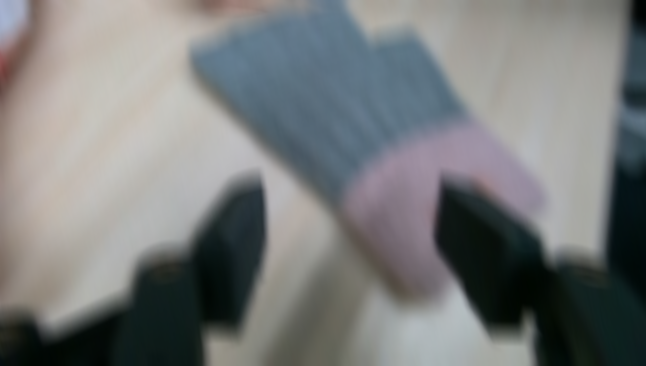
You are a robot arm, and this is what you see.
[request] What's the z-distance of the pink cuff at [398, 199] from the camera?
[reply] ~132 mm
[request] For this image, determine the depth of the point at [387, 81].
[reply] ~162 mm
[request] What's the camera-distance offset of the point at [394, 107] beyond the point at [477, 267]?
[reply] ~78 mm
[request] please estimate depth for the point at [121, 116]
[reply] ~147 mm
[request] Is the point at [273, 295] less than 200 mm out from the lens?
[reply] yes
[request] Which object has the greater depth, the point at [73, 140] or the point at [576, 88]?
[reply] the point at [576, 88]
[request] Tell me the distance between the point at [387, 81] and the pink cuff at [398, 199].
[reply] ~64 mm
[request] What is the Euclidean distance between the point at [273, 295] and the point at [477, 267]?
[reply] ~77 mm
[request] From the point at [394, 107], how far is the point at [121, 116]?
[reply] ~124 mm
